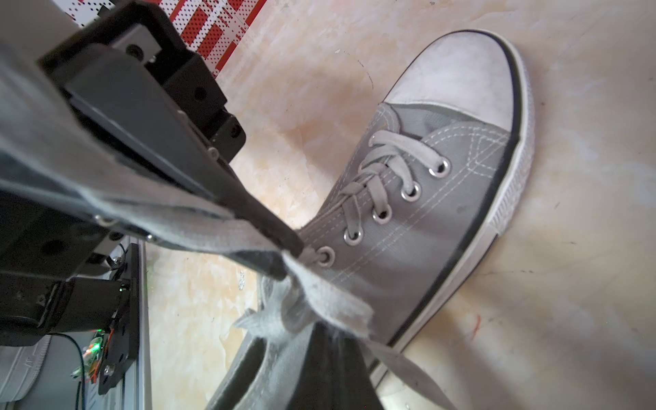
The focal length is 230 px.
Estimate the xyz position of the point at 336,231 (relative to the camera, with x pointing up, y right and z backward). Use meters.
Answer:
(-0.013, 0.003, -0.107)

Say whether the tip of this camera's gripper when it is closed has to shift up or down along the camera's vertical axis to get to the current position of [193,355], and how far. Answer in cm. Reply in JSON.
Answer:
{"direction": "down", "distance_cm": 8.8}

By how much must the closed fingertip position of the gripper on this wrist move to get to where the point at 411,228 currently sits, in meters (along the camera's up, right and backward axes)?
(0.039, 0.037, -0.010)

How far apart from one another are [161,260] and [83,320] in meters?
0.10

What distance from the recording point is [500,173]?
0.10 metres

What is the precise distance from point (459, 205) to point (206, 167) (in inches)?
3.97

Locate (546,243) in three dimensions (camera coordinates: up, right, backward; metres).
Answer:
(-0.018, 0.100, -0.106)

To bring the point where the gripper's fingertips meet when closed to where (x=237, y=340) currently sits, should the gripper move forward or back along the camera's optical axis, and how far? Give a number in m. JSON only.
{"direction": "forward", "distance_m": 0.101}

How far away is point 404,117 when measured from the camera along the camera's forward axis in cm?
12.2

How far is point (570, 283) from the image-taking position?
9.7cm

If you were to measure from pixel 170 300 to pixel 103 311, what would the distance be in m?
0.11

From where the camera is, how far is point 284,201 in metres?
0.22

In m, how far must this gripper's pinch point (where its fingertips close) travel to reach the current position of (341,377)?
0.03

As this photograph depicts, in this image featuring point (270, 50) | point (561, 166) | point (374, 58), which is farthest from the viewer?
point (270, 50)

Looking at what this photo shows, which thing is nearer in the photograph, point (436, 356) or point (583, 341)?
point (583, 341)

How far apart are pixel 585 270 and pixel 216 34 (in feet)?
2.12

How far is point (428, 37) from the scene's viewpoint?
0.19 metres

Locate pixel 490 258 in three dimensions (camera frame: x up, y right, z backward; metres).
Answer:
(-0.026, 0.081, -0.116)

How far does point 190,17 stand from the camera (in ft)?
1.51

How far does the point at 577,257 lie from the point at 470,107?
0.08 m

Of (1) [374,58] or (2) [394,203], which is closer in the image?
(2) [394,203]

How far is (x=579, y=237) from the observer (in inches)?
3.94

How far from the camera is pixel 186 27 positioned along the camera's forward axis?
463mm

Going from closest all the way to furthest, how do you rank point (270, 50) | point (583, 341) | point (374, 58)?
point (583, 341), point (374, 58), point (270, 50)

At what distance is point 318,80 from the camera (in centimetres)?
25.8

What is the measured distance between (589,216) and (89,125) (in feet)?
0.62

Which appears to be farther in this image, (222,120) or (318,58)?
(318,58)
